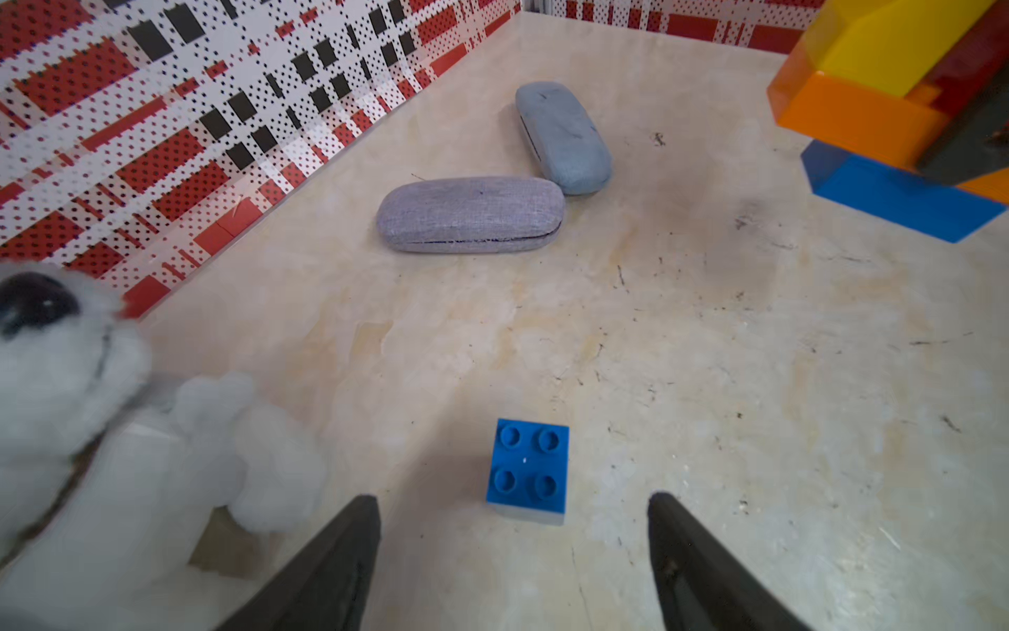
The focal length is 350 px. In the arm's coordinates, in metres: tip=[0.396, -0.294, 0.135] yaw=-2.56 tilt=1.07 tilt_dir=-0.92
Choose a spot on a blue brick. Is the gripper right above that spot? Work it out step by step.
Blue brick: pixel (528, 467)
Going straight down, the gripper lands at: (538, 541)
Offset right in the image ≈ 0.002 m
Offset up in the image ≈ 0.020 m
Image right, in the arm's axes = (cos(yaw), sin(yaw)) = (cos(-2.56), sin(-2.56)) = (-0.836, -0.549)
Image up, in the arm's axes = (-sin(yaw), cos(yaw)) = (0.549, -0.836)
Move = offset right · image right + offset up · image up = 0.002 · (-0.836, -0.549) + 0.020 · (0.549, -0.836) = (0.009, -0.018) m
Goal = tip + move = (0.396, -0.294) + (0.009, -0.018) = (0.405, -0.312) m
Length of the move = √(0.009² + (-0.018)²) = 0.02012 m
Lined up (within 0.02 m)? 0.02012 ≥ 0.02, so no
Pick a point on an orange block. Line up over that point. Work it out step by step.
Orange block: pixel (873, 110)
Going straight down, the gripper lands at: (538, 541)
Offset right in the image ≈ 0.136 m
Offset up in the image ≈ 0.116 m
Image right, in the arm's axes = (cos(yaw), sin(yaw)) = (cos(-2.56), sin(-2.56)) = (-0.836, -0.549)
Image up, in the arm's axes = (-sin(yaw), cos(yaw)) = (0.549, -0.836)
Move = offset right · image right + offset up · image up = 0.136 · (-0.836, -0.549) + 0.116 · (0.549, -0.836) = (-0.050, -0.172) m
Goal = tip + move = (0.396, -0.294) + (-0.050, -0.172) = (0.346, -0.466) m
Length of the move = √((-0.050)² + (-0.172)²) = 0.179 m
Already lined up (within 0.02 m)? 0.179 ≥ 0.02, so no
